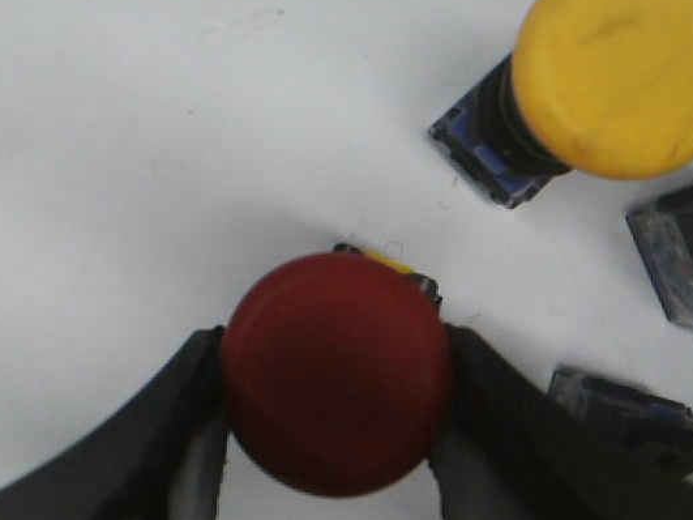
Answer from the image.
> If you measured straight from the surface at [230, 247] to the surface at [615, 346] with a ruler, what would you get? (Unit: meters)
about 0.111 meters
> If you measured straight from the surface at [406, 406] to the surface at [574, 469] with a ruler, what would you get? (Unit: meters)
about 0.037 meters
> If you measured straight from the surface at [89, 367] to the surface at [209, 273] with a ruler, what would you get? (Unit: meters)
about 0.042 meters
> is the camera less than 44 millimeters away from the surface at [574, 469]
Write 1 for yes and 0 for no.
0
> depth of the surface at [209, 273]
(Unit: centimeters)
about 17.8 centimeters
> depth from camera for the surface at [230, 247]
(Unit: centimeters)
about 17.8 centimeters
